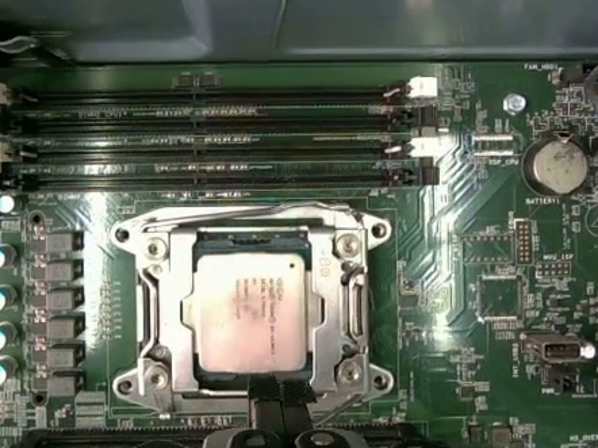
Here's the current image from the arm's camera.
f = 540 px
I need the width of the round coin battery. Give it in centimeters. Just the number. 2
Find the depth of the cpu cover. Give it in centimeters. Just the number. 19
